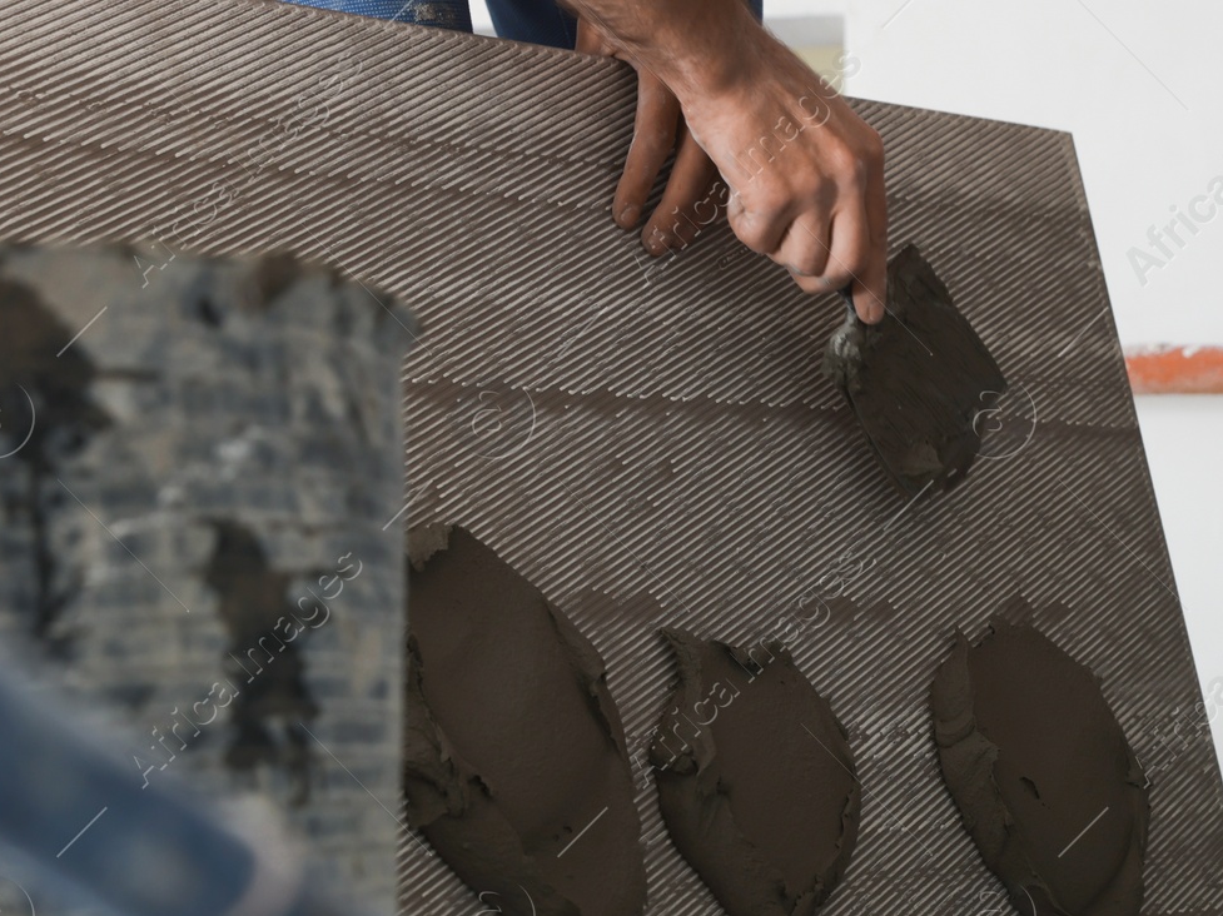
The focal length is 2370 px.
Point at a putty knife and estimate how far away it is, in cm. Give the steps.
Location: (916, 377)
Edge pixels: (894, 254), (939, 489)
Apparent size = √((939 - 894)² + (489 - 254)²) = 239 px
Actual size ≈ 14.0 cm
Depth = focal length · actual size / apparent size = 2370 · 14.0 / 239 = 138.8 cm
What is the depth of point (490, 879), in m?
1.168
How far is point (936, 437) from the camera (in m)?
1.383
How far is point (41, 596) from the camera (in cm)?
79.2
